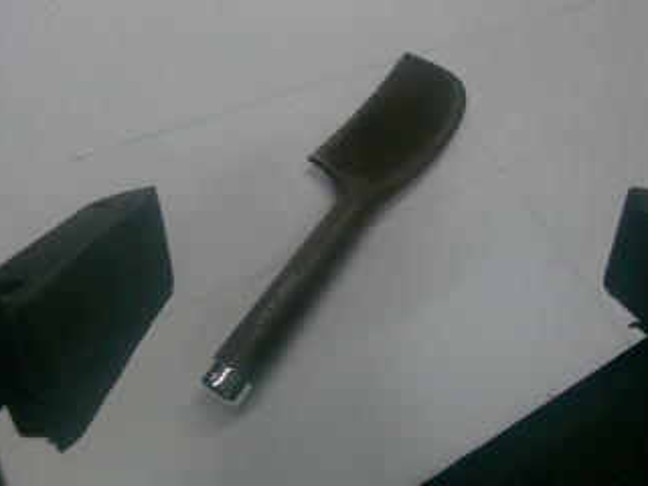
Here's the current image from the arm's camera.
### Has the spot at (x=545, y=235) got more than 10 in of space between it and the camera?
No

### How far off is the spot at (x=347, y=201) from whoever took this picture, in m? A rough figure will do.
0.21 m

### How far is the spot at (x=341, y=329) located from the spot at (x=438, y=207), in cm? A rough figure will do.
8 cm

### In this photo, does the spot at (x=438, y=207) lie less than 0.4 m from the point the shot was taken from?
Yes

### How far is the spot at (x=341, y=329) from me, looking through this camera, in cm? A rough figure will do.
19 cm

